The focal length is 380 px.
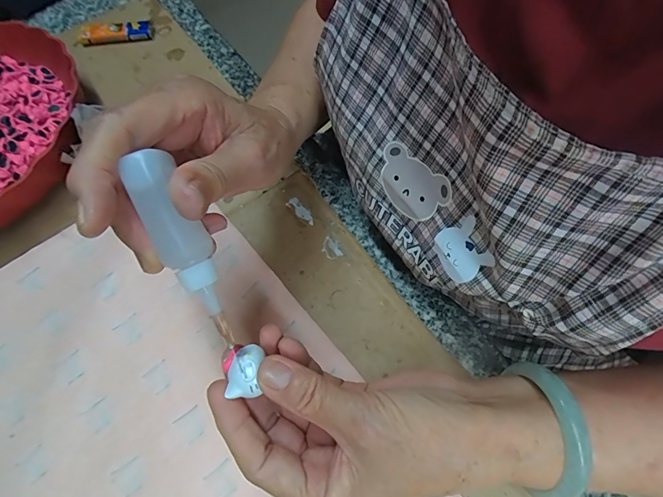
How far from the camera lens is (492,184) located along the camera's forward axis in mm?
163

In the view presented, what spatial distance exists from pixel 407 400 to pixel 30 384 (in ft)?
0.899

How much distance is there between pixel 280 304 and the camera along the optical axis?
0.957 feet

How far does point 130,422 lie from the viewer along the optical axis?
0.883ft

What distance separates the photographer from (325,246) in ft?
1.020

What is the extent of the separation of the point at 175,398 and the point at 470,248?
0.221 meters

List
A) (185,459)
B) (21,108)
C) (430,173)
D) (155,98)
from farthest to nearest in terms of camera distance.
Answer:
1. (21,108)
2. (185,459)
3. (430,173)
4. (155,98)

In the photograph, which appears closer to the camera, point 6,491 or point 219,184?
point 219,184

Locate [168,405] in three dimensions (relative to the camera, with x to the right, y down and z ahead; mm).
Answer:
(-112, 108, 271)

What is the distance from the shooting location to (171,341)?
0.953 ft

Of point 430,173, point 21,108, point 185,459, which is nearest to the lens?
point 430,173

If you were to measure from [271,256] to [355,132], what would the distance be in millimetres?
121

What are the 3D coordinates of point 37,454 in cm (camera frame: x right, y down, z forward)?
(-19.4, 13.6, 26.5)

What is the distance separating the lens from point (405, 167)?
0.754 ft

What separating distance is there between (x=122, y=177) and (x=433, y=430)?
16.6 centimetres

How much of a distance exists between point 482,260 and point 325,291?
128mm

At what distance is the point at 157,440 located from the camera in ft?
0.862

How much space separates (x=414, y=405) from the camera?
0.560 ft

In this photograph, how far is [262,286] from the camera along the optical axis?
0.978 ft

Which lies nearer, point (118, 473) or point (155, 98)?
point (155, 98)

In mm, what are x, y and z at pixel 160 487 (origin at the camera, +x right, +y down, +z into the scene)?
(-108, 152, 251)

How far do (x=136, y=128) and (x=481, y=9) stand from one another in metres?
0.159

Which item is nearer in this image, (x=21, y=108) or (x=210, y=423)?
(x=210, y=423)
